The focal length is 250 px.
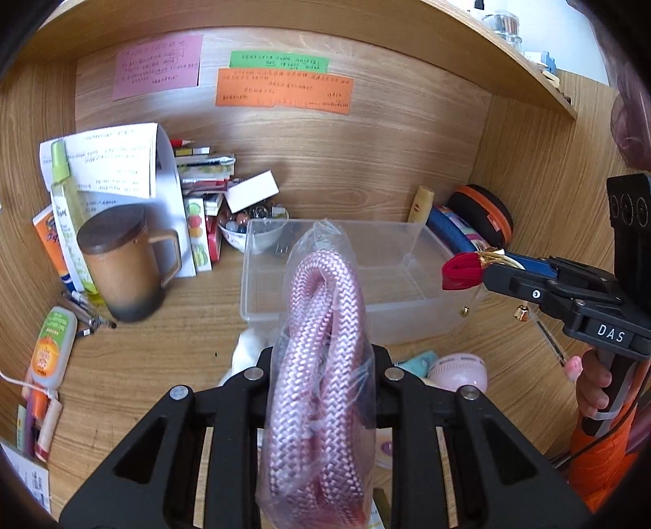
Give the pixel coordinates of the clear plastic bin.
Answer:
(414, 293)

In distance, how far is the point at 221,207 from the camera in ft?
1.069

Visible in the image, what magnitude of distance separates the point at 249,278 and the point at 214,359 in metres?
0.093

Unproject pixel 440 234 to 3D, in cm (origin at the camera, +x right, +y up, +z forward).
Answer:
(21.9, 5.5, 44.2)

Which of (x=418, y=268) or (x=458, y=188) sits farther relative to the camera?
(x=458, y=188)

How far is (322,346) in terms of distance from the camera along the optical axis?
0.070 meters

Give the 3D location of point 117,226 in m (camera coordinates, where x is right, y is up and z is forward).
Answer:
(-0.211, 0.038, 0.187)

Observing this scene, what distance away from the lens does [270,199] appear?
406mm

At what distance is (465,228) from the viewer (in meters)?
0.409

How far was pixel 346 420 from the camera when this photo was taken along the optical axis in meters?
0.058

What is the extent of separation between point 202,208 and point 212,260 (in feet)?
0.267

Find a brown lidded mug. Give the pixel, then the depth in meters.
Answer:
(121,265), 0.188 meters

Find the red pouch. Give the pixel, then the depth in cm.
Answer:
(462, 270), 15.2 cm

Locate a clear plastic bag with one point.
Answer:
(321, 346)

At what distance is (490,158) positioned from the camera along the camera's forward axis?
0.416 metres

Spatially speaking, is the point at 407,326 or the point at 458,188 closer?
the point at 407,326

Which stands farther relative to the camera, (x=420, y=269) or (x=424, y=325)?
(x=420, y=269)

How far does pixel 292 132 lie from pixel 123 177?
10.28 inches

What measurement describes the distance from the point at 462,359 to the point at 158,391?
0.287m

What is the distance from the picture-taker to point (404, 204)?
492 millimetres

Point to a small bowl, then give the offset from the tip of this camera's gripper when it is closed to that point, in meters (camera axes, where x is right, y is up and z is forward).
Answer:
[260,236], offset (-0.086, 0.071, 0.193)

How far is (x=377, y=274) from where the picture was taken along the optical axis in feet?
1.218
